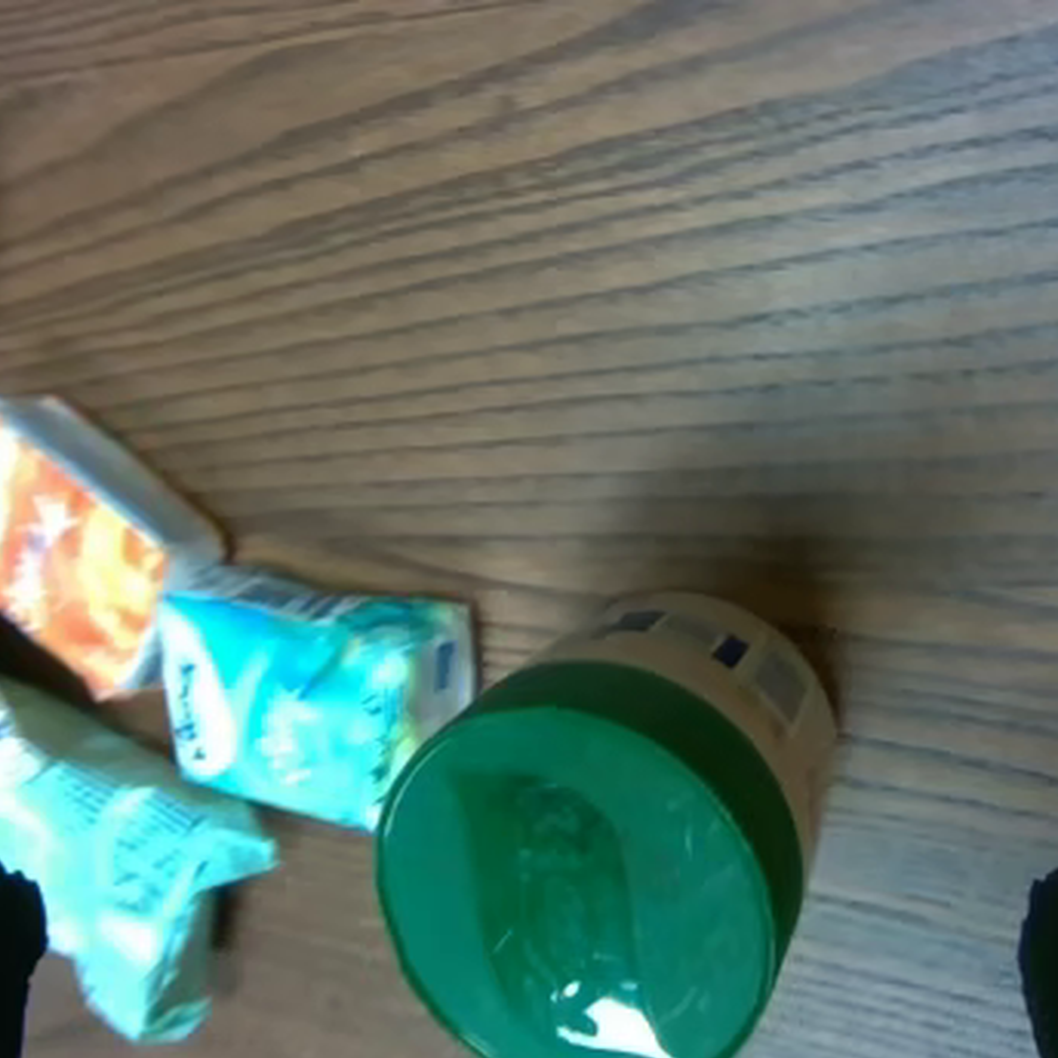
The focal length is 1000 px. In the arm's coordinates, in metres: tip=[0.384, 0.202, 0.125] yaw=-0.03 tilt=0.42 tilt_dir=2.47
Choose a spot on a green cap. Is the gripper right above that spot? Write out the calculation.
Green cap: pixel (588, 825)
Spot straight below the gripper: (678, 723)
Error right in the picture ≈ -0.012 m
Error up in the picture ≈ -0.014 m
Picture right, in the arm's axes = (cos(yaw), sin(yaw)) = (cos(-0.03), sin(-0.03)) = (1.000, -0.030)
Picture up, in the arm's axes = (-sin(yaw), cos(yaw)) = (0.030, 1.000)
Move = error right × picture right + error up × picture up = -0.012 × (1.000, -0.030) + (-0.014) × (0.030, 1.000) = (-0.012, -0.014) m
Goal = tip + move = (0.384, 0.202) + (-0.012, -0.014) = (0.372, 0.188) m
Length of the move = √((-0.012)² + (-0.014)²) = 0.018 m
Lined up (within 0.02 m)? 0.018 < 0.02, so yes
